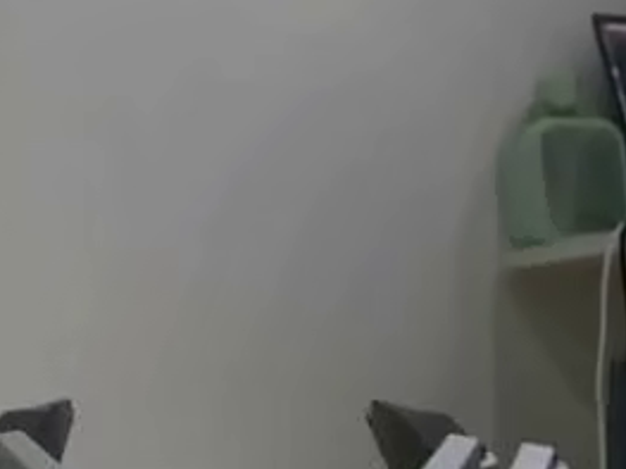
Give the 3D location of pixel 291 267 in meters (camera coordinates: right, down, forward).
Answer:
(-0.024, 0.033, 0.776)

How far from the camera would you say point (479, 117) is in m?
0.888

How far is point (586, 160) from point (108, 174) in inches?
19.73

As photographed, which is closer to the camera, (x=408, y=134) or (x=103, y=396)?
(x=103, y=396)

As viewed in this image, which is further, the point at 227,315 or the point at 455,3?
the point at 455,3

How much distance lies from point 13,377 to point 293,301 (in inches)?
10.90

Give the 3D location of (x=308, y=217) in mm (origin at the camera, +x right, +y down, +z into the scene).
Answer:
(-8, -17, 790)

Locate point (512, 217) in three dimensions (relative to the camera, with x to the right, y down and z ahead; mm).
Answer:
(209, -18, 880)

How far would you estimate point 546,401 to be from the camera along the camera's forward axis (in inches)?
34.64

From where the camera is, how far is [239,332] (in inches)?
29.37

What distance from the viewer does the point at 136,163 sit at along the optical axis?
0.722 m

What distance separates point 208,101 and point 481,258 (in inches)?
13.30

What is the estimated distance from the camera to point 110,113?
0.717 m

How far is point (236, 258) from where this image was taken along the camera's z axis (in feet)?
2.472

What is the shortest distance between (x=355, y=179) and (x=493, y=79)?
0.693 ft

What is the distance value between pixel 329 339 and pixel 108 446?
240 millimetres

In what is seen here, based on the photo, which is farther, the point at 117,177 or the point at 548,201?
the point at 548,201

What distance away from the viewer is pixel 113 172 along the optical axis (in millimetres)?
712

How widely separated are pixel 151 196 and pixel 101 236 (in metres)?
0.062

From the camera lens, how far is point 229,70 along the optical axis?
773 millimetres

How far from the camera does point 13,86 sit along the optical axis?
680 mm
